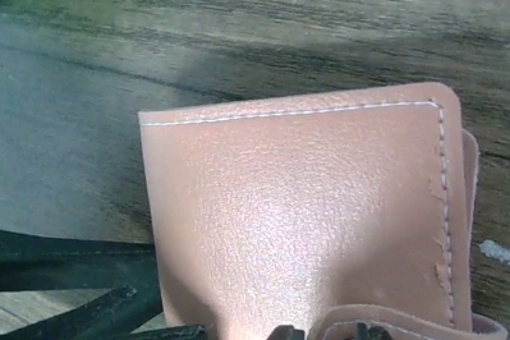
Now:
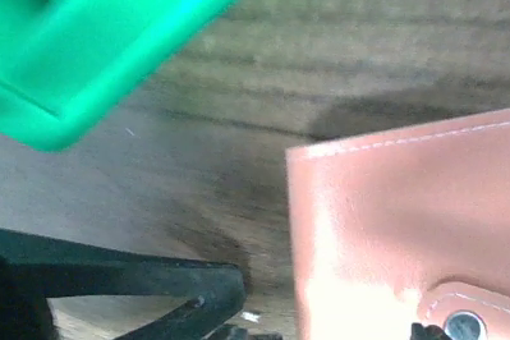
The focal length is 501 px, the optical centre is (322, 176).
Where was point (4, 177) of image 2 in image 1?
out of view
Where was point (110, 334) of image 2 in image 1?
[11, 296]
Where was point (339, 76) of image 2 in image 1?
[214, 13]
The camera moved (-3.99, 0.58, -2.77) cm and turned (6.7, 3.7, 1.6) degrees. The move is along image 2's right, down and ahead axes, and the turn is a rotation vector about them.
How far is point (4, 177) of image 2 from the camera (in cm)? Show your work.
In image 1: out of view, so can't triangulate
Depth by eye ≈ 20.3 cm
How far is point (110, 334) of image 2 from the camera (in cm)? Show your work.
In image 1: (11, 296)
Lens distortion: small
Without the rotation = (11, 296) rotated by (-6.7, -3.7, -1.6) degrees = (-44, 377)
Shift in x = -44 - 110 = -154 px
Pixels from centre = -44 - 322 = -366 px
Depth = (focal length * move right - pixels from centre * move ahead) / shift = (501 * (-3.99) - (-366) * (-2.77)) / (-154) = (-1998.99 - 1013.82) / (-154) = -3012.81 / (-154) = 19.6 cm
